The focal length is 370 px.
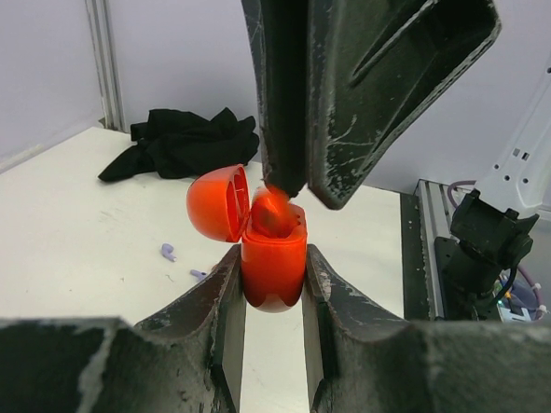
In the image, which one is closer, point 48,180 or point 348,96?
point 348,96

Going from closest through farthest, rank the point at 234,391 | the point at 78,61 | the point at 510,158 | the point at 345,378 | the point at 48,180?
the point at 345,378, the point at 234,391, the point at 510,158, the point at 48,180, the point at 78,61

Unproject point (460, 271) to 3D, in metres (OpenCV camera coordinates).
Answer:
(0.252, 0.089, 0.491)

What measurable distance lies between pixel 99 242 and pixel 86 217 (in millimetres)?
69

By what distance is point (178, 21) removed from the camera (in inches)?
28.81

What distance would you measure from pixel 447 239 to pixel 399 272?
0.419 feet

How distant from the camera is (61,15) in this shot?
27.39 inches

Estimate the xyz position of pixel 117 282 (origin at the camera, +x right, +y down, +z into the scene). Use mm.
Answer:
(-200, 97, 463)

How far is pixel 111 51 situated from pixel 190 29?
0.205 m

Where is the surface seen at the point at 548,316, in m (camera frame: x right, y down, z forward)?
(0.373, 0.150, 0.487)

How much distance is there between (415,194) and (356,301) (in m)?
0.750

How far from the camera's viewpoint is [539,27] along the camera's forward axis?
590mm

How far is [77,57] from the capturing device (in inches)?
29.83

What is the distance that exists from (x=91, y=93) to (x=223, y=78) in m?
0.313

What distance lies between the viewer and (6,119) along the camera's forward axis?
0.638 meters

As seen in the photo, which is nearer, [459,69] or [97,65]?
[459,69]

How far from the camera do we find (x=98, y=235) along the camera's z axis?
534 millimetres

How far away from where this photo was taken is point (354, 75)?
0.101 metres

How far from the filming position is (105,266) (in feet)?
1.594

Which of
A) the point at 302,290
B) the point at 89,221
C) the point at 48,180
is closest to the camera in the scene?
the point at 302,290

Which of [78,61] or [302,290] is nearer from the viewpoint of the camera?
[302,290]

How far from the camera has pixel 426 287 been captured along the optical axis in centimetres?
52.3

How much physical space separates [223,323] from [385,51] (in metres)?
0.087
